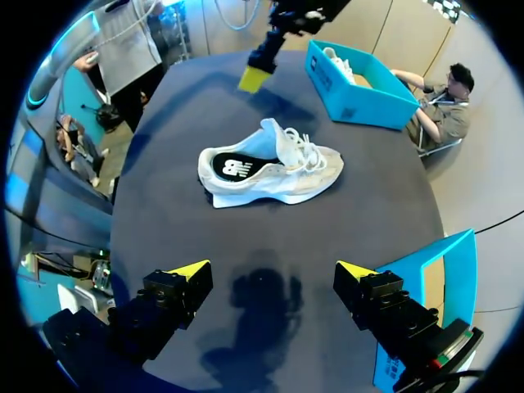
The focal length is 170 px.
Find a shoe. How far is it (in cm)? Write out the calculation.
Pixel: (303, 176)
Opposite edges: (252, 133), (288, 204)
Apparent size = sqrt((288 - 252)**2 + (204 - 133)**2) = 80 px
Actual size ~ 15.1 cm
Distance = focal length * actual size / apparent size = 170 * 15.1 / 80 = 32.1 cm
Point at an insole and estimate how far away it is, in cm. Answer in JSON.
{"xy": [237, 168], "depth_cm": 29.4}
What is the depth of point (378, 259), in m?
0.320
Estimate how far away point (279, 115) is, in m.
0.442
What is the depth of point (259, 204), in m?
0.351
